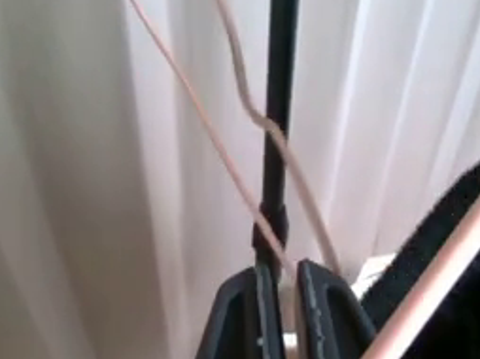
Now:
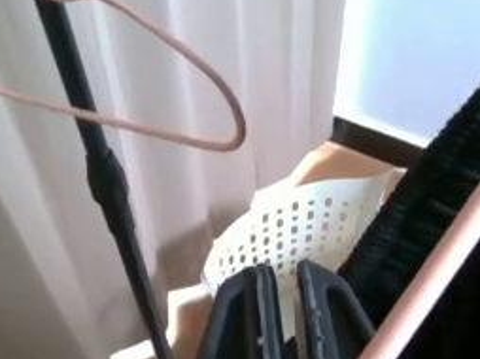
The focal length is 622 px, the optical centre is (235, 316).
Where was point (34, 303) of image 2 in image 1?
[145, 315]
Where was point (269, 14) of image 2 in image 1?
[430, 94]
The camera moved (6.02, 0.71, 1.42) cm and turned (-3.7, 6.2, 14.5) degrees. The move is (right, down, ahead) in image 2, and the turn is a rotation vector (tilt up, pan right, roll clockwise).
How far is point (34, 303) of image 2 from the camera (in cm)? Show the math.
In image 1: (145, 315)
Lens distortion: small
With the camera's turn undone = (145, 315) rotated by (3.7, -6.2, -14.5) degrees = (73, 306)
Shift in x = 73 - 34 = 39 px
Pixels from centre = 73 - 235 = -162 px
Depth = (focal length × move right - pixels from centre × move ahead) / shift = (622 × 6.02 - (-162) × 1.42) / 39 = (3744.44 - (-230.04)) / 39 = 3974.48 / 39 = 101.9 cm
